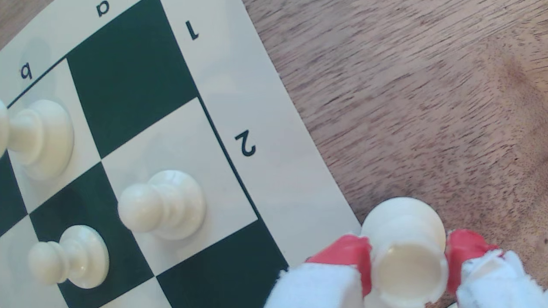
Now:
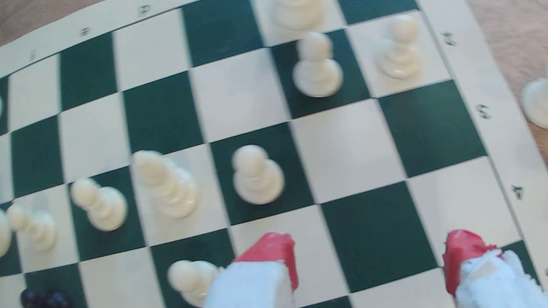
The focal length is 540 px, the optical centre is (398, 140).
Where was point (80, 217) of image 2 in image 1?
out of view
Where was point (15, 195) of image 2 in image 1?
out of view
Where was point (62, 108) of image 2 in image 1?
out of view
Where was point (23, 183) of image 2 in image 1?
out of view
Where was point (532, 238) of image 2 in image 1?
out of view
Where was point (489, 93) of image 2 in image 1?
[319, 230]
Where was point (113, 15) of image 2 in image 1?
out of view
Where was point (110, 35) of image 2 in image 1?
out of view
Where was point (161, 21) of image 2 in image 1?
out of view
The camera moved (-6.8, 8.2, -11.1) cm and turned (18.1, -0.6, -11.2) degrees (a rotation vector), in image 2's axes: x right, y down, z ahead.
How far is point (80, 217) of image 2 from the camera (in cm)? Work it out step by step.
Match in image 1: out of view, so can't triangulate
Estimated depth ≈ 19.2 cm
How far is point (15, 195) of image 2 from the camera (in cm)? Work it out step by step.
Match in image 1: out of view, so can't triangulate
Estimated depth ≈ 19.0 cm
